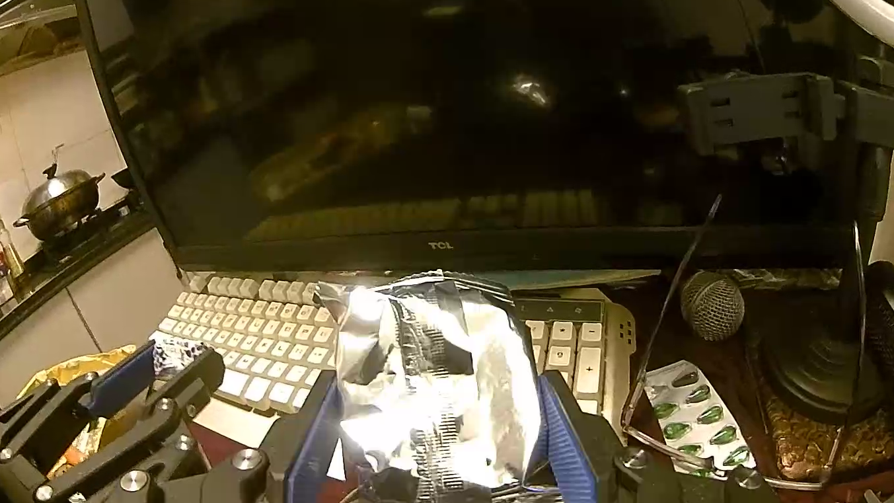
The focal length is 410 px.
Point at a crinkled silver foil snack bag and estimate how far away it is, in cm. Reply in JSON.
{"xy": [444, 427], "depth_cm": 10.2}
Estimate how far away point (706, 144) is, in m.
0.13
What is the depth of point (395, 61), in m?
0.23
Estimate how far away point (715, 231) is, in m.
0.23
